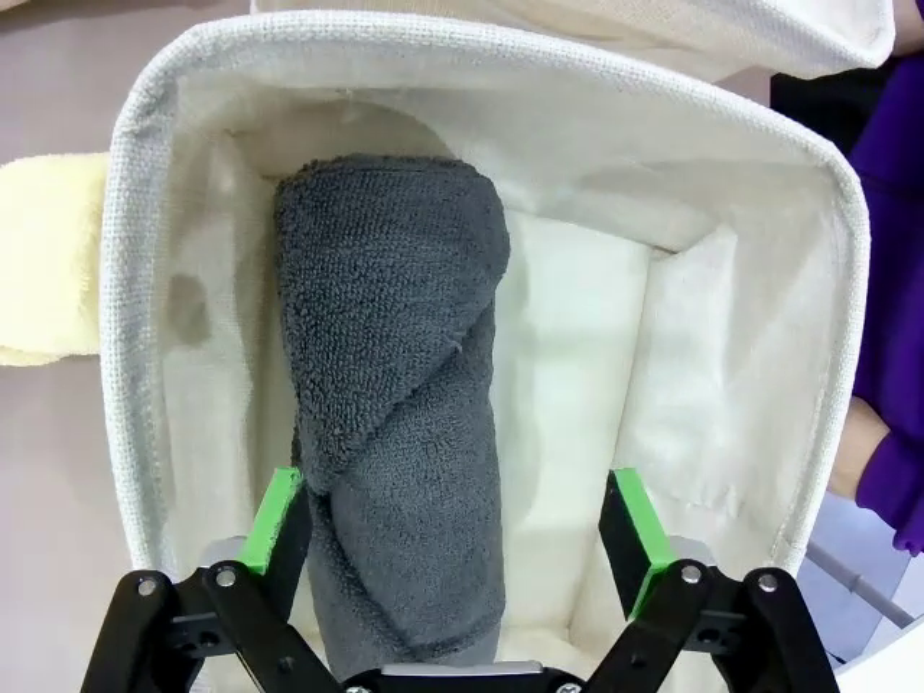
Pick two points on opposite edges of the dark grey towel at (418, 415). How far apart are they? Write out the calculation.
Actual size ≈ 6.7 cm
Endpoints: (296, 415), (493, 415)
Size in pixels = 493 - 296 = 197 px
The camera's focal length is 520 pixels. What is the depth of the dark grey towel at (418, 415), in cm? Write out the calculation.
Distance from the camera = focal length * actual size / size in pixels = 520 * 6.7 / 197 = 17.7 cm
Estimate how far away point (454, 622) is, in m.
0.183
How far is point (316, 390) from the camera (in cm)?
16.1
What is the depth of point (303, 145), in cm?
16.5
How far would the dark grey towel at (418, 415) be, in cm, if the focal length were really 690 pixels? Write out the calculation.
Distance from the camera = focal length * actual size / size in pixels = 690 * 6.7 / 197 = 23.5 cm
